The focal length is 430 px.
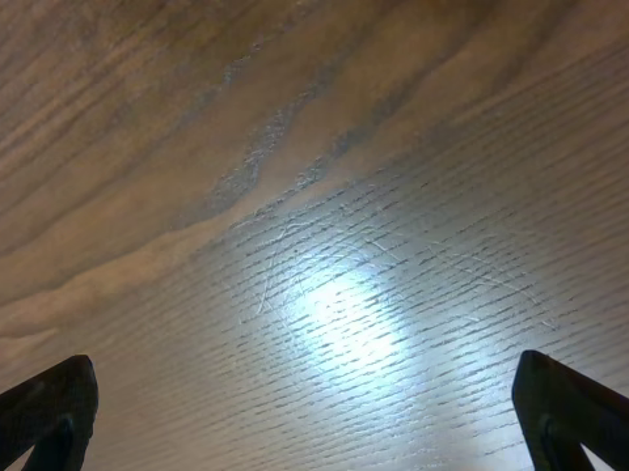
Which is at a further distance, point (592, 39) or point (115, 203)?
point (115, 203)

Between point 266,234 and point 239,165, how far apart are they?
0.032 metres

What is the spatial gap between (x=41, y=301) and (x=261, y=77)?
16.1 cm

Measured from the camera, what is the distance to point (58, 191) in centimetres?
18.7

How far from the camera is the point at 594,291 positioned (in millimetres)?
180

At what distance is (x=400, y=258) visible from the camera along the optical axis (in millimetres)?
183

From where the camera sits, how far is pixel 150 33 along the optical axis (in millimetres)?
158

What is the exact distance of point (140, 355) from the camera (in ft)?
0.720

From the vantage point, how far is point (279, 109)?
16.4 centimetres

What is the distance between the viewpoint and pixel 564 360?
19.4cm

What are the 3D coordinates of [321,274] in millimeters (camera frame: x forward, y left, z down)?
(190, -3, 17)

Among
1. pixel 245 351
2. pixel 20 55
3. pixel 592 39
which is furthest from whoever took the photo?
pixel 245 351

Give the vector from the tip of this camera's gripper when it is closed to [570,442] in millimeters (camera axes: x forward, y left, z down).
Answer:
(-18, -49, 3)

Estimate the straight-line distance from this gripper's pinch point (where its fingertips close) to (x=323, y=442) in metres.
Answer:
0.156

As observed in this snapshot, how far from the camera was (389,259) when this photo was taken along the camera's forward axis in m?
0.184

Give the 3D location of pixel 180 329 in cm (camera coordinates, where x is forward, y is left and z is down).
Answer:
(21.0, 6.7, 4.7)

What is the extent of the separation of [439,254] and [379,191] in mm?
38

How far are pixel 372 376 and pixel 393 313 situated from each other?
0.123 feet

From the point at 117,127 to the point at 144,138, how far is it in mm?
12

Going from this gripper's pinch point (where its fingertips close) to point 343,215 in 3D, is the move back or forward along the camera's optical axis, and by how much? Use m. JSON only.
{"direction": "forward", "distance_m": 0.083}

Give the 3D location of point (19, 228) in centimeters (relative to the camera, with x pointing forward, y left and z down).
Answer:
(19.7, 14.1, -0.3)

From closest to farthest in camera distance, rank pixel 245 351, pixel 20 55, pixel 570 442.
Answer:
pixel 570 442, pixel 20 55, pixel 245 351

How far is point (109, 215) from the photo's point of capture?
0.189m

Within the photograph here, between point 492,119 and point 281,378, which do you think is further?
point 281,378

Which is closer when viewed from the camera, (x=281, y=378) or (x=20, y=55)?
(x=20, y=55)

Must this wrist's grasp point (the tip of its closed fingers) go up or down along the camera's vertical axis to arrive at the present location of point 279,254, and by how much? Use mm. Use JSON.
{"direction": "up", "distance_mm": 26}

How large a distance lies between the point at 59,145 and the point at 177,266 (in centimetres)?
7.2
